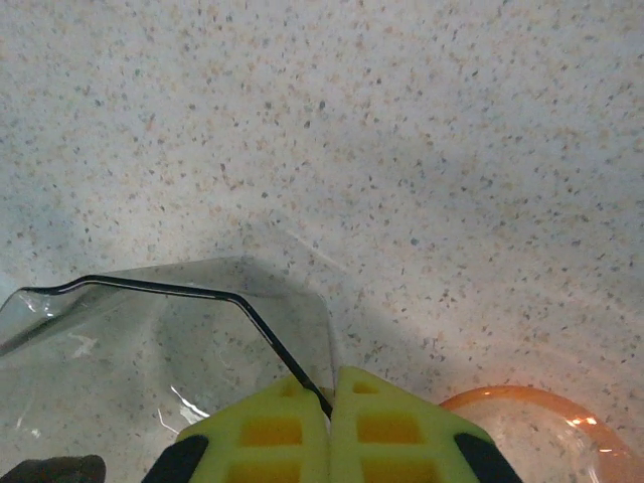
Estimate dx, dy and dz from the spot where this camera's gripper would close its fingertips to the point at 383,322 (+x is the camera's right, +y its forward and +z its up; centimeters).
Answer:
(2.6, 8.8, -0.1)

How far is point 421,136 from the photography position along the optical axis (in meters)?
0.187

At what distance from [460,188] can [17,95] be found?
0.768 feet

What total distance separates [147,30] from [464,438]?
0.232 metres

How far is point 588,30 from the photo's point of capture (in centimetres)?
18.4

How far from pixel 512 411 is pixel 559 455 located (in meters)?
0.027

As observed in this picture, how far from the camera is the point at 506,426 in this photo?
0.171m

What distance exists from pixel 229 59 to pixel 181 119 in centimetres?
3.9

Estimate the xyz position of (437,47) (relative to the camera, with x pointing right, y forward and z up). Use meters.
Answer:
(0.055, 0.190, 0.096)

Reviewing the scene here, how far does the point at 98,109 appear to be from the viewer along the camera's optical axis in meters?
0.203

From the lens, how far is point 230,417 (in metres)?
0.070

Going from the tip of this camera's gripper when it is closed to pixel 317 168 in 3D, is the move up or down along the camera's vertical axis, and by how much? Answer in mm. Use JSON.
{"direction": "up", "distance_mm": 72}

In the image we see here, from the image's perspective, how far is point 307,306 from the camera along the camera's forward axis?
0.603 ft

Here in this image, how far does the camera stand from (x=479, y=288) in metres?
0.178

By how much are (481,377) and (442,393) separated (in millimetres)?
19

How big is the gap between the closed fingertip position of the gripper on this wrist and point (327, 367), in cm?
8.9

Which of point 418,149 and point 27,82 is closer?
point 418,149

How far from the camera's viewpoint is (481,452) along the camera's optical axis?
58 mm

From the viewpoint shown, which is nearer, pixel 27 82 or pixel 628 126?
pixel 628 126

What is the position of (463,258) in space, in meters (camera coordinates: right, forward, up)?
(0.064, 0.180, -0.006)

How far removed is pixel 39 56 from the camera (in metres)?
0.209

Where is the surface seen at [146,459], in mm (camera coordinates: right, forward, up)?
(-86, 188, -103)

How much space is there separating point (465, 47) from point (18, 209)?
240 mm

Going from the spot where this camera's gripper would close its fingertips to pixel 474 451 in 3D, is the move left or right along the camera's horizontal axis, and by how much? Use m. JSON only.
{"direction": "right", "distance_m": 0.021}
